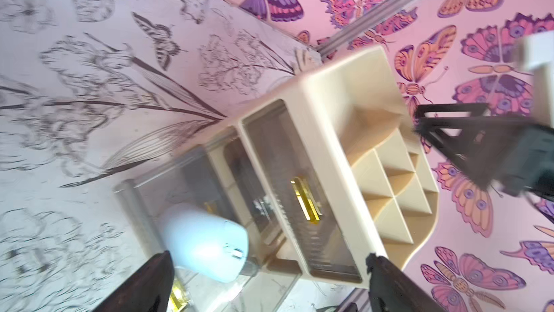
**Is the gold handle located at (300, 186) on the left or right of the gripper as seen in the photo?
1: left
2: right**
2

